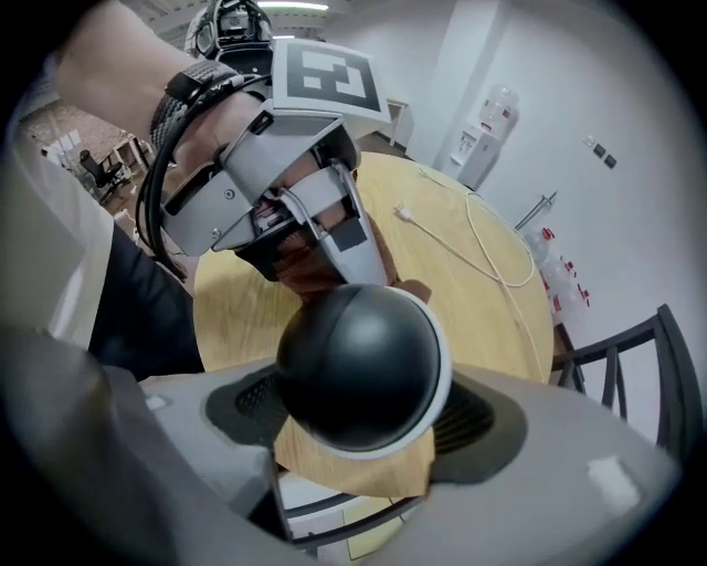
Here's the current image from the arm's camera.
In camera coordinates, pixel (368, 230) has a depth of 94mm.
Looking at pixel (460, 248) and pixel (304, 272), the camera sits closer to pixel (304, 272).
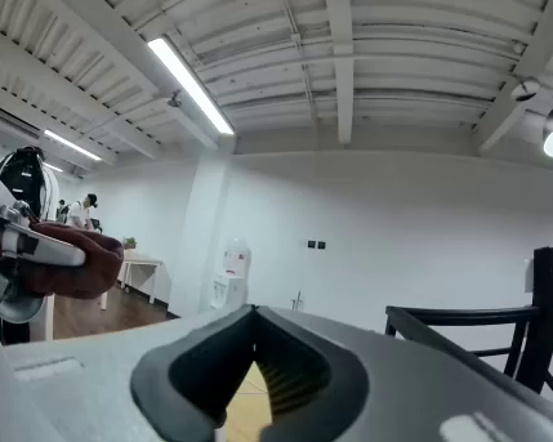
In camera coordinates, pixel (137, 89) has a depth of 1672mm.
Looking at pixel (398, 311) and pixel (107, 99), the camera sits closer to pixel (398, 311).
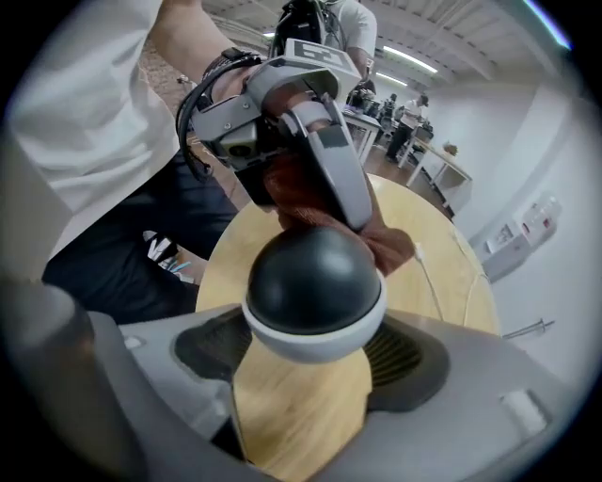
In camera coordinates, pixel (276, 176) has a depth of 98mm.
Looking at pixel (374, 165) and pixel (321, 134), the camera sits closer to pixel (321, 134).
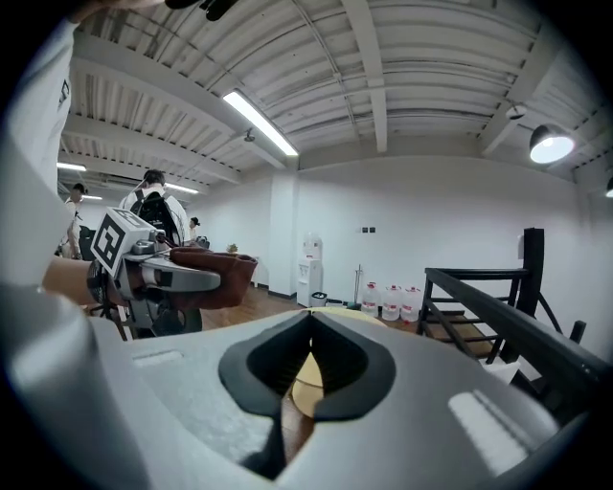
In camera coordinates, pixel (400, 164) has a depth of 1764mm.
